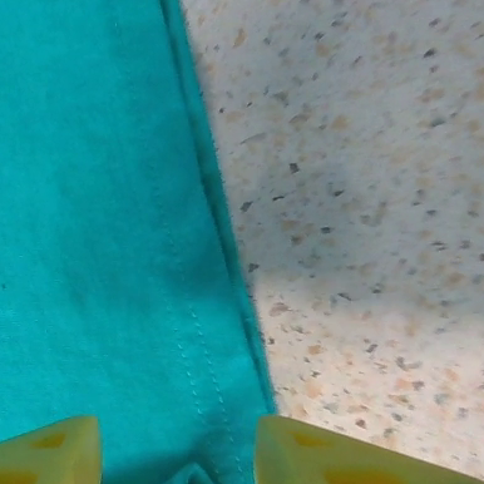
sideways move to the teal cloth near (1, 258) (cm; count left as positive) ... 4.9
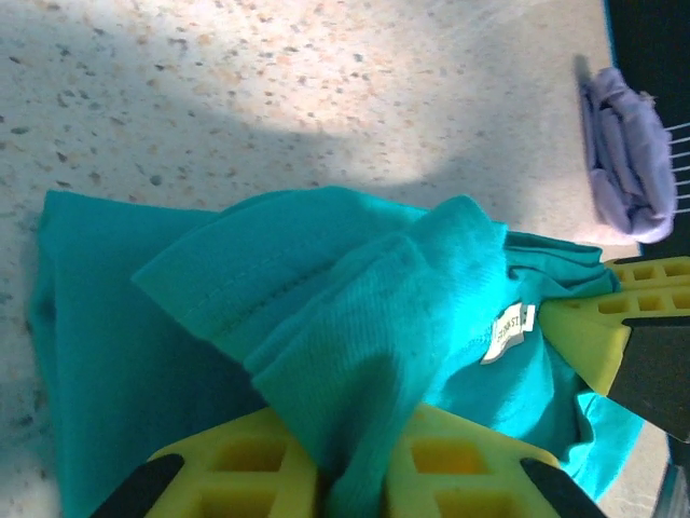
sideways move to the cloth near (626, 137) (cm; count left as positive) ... -25.8
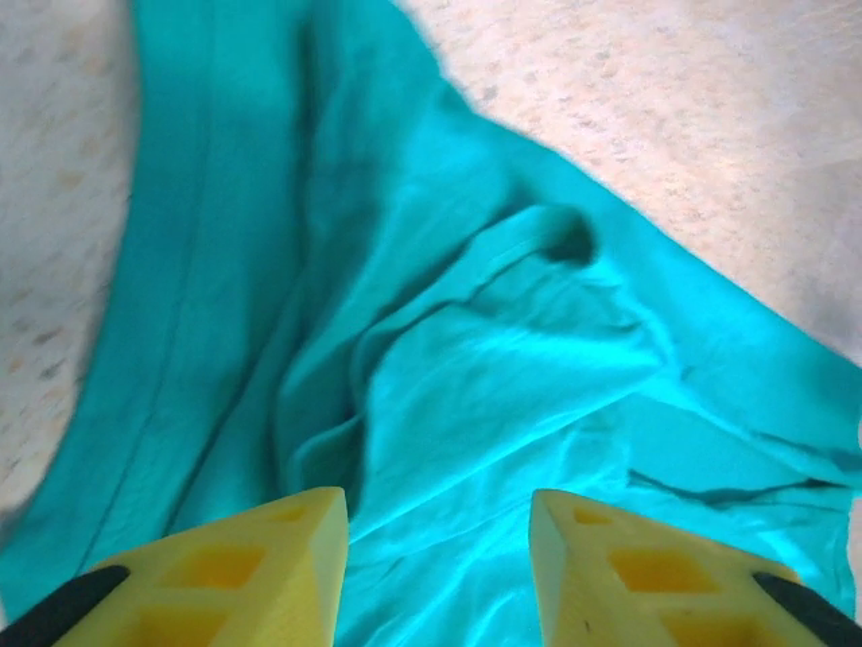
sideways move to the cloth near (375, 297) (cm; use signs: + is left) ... 2.0
